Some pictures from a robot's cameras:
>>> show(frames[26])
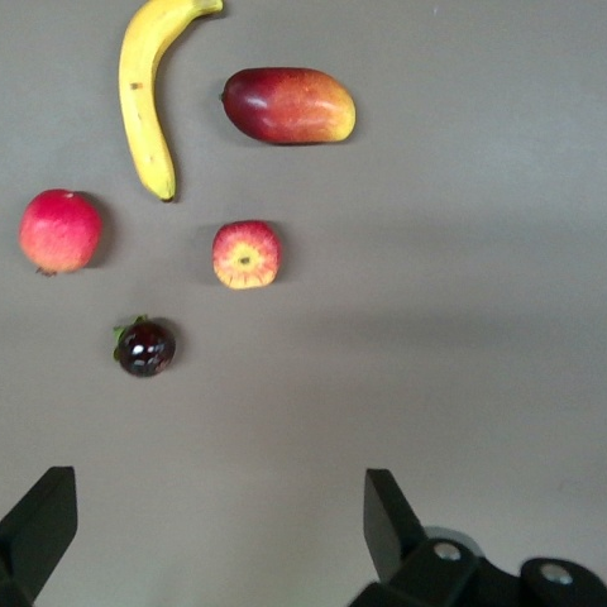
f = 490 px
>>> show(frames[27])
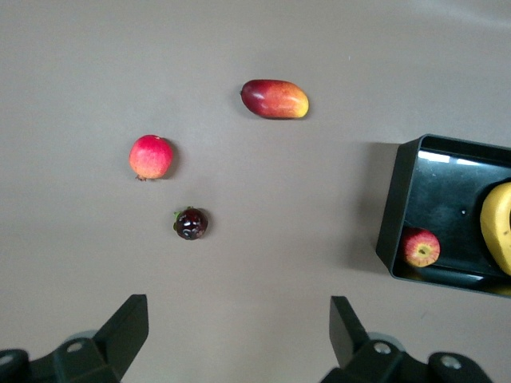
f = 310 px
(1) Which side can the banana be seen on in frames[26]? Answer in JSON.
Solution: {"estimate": "left"}
